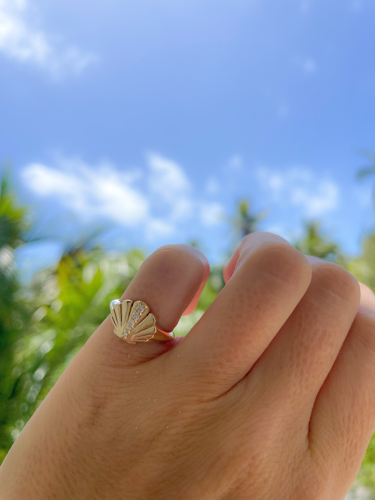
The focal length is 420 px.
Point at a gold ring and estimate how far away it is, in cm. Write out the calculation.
Pixel: (136, 322)
Opposite edges: (109, 306), (168, 341)
Size in pixels = √((168 − 109)² + (341 − 306)²) = 69 px
Real size ≈ 1.7 cm
Distance = focal length × real size / size in pixels = 420 × 1.7 / 69 = 10.3 cm
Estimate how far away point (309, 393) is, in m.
0.098
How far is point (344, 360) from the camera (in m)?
0.104
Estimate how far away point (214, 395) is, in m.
0.099
